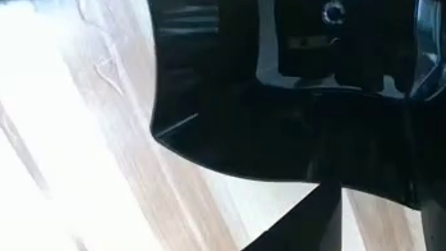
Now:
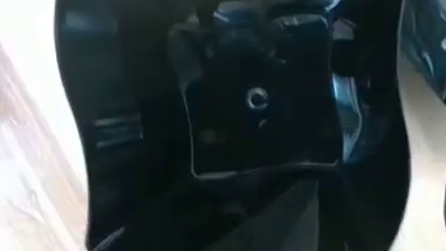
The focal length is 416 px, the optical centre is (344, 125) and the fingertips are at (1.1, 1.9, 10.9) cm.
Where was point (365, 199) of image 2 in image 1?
[424, 142]
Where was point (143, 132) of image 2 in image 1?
[218, 25]
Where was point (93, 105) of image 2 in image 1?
out of view
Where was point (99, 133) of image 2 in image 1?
[172, 22]
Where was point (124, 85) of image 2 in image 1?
out of view
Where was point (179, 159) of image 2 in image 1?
[247, 59]
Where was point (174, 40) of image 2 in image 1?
out of view
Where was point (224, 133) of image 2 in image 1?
[293, 42]
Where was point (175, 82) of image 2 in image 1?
out of view
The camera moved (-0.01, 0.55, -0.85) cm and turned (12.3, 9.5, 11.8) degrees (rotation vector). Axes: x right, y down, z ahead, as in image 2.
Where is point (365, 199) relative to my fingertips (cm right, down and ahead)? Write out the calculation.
Match in image 1: (424, 142)
Lens distortion: small
Corrected for the turn = (424, 142) rotated by (-12.3, -9.5, -11.8) degrees = (367, 222)
Parallax in y = 222 - 199 = 23 px
Pixels from centre = 222 - 125 = 97 px
Depth = (focal length * move down - pixels from centre * move ahead) / parallax = (416 * 0.55 - 97 * (-0.85)) / 23 = (228.8 - (-82.45)) / 23 = 311.25 / 23 = 13.5 cm
Right of the camera = (x - centre x) * depth / focal length = (365 - 344) * 13.5 / 416 = 0.7 cm
Down from the camera = (y - centre y) * depth / focal length = (199 - 125) * 13.5 / 416 = 2.4 cm
From the fingertips = (right, down, depth) - fingertips = (0.7, 2.4, 13.5) - (1.1, 1.9, 10.9) = (-0.4, 0.5, 2.6) cm
Would closing now pinch that exact spot? no
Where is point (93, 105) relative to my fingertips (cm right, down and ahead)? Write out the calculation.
Match in image 1: out of view, so can't triangulate
Depth: about 11.2 cm
Right of the camera = (x - centre x) * depth / focal length = (93 - 344) * 11.2 / 416 = -6.8 cm
Down from the camera = (y - centre y) * depth / focal length = (105 - 125) * 11.2 / 416 = -0.5 cm
From the fingertips = (right, down, depth) - fingertips = (-6.8, -0.5, 11.2) - (1.1, 1.9, 10.9) = (-7.9, -2.4, 0.3) cm
Would closing now pinch that exact spot? no
